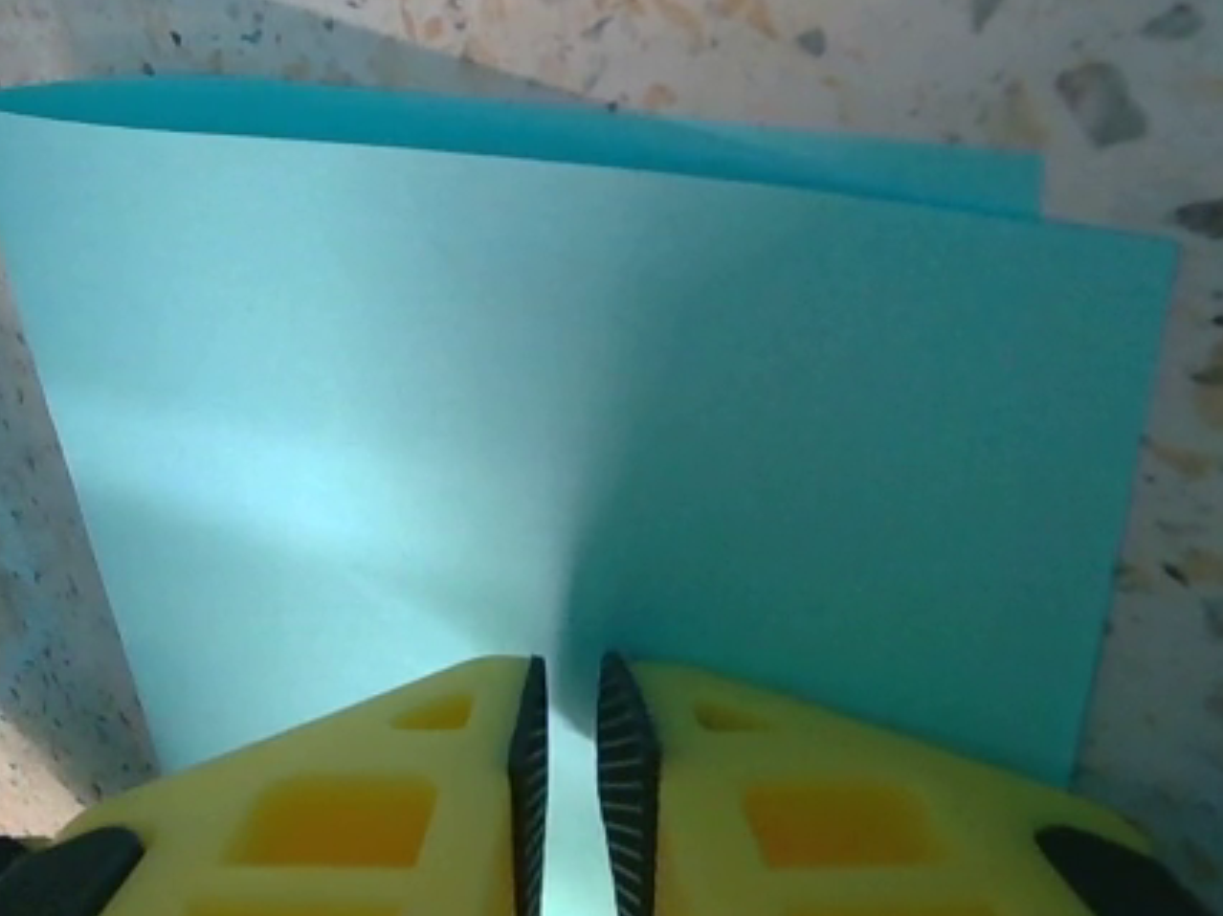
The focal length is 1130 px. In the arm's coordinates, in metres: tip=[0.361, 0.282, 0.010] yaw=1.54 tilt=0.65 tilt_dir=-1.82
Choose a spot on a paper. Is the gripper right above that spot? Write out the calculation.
Paper: at (411, 409)
Spot straight below the gripper: (588, 706)
Offset right in the picture ≈ -0.016 m
Offset up in the picture ≈ 0.024 m
Picture right, in the arm's axes = (cos(yaw), sin(yaw)) = (cos(1.54), sin(1.54)) = (0.031, 1.000)
Picture up, in the arm's axes = (-sin(yaw), cos(yaw)) = (-1.000, 0.031)
Move = offset right × picture right + offset up × picture up = -0.016 × (0.031, 1.000) + 0.024 × (-1.000, 0.031) = (-0.024, -0.015) m
Goal = tip + move = (0.361, 0.282) + (-0.024, -0.015) = (0.337, 0.267) m
Length of the move = √((-0.024)² + (-0.015)²) = 0.028 m
Lined up (within 0.02 m)? 0.028 ≥ 0.02, so no
